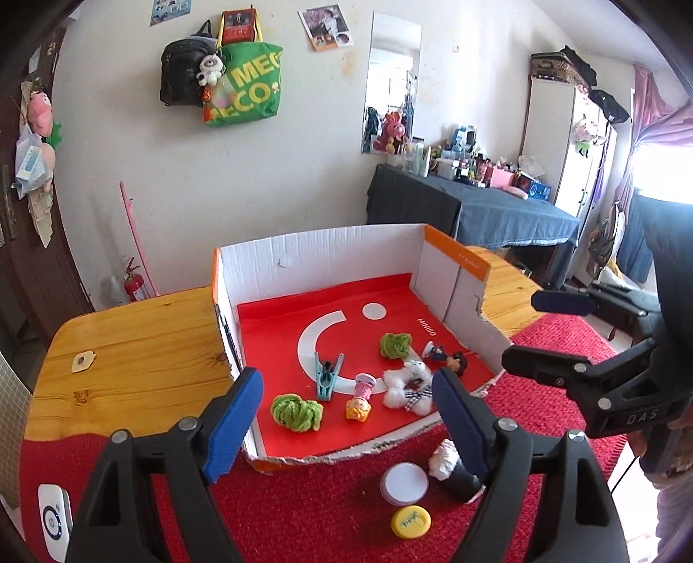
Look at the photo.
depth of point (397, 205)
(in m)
1.169 meters.
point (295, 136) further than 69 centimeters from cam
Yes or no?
Yes.
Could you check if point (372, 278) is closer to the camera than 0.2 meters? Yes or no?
No.
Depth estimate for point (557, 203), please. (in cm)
131.0 centimeters.
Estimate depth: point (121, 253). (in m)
1.051 meters.
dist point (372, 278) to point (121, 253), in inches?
57.4 inches.
